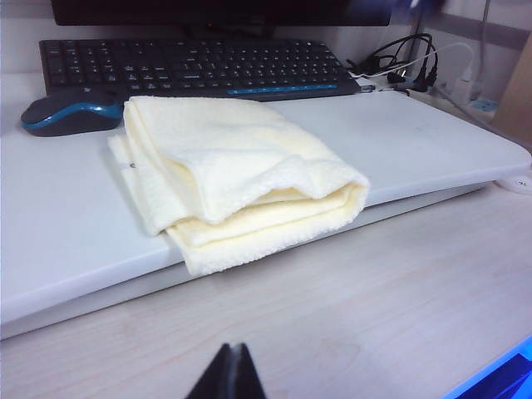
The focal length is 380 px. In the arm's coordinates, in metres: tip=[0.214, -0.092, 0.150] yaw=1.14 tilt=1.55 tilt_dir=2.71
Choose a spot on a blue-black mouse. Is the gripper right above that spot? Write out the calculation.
Blue-black mouse: at (71, 112)
Where the gripper would land: below the picture
Gap right in the picture ≈ -0.191 m
Gap up in the picture ≈ 0.302 m
Picture right, in the arm's axes = (cos(yaw), sin(yaw)) = (cos(1.14), sin(1.14)) = (0.418, 0.909)
Picture up, in the arm's axes = (-sin(yaw), cos(yaw)) = (-0.909, 0.418)
Move = gap right * picture right + gap up * picture up = -0.191 * (0.418, 0.909) + 0.302 * (-0.909, 0.418) = (-0.354, -0.047) m
New position = tip + move = (0.214, -0.092) + (-0.354, -0.047) = (-0.140, -0.139) m
Length of the move = sqrt((-0.354)^2 + (-0.047)^2) = 0.357 m
Lined up (within 0.02 m)? 0.357 >= 0.02, so no
